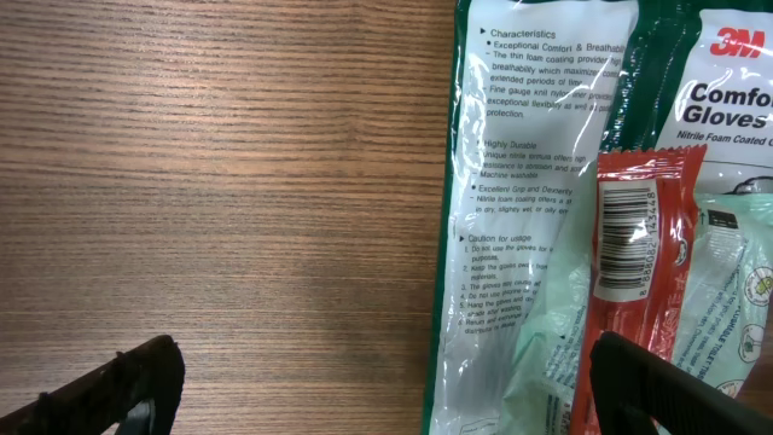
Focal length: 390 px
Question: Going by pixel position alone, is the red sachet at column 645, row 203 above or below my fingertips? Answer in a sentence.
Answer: In the image, the red sachet at column 645, row 203 is above the fingertips.

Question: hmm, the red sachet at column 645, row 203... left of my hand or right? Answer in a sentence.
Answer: For alignment with the red sachet, the direction of travel is right.

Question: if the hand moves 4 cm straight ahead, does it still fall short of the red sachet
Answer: no

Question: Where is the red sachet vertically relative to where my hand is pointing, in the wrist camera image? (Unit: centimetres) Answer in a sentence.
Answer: To line the gripper up with the red sachet in its own frame, it must move 3 cm up.

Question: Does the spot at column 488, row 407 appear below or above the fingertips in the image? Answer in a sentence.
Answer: In the image, the spot at column 488, row 407 is below the fingertips.

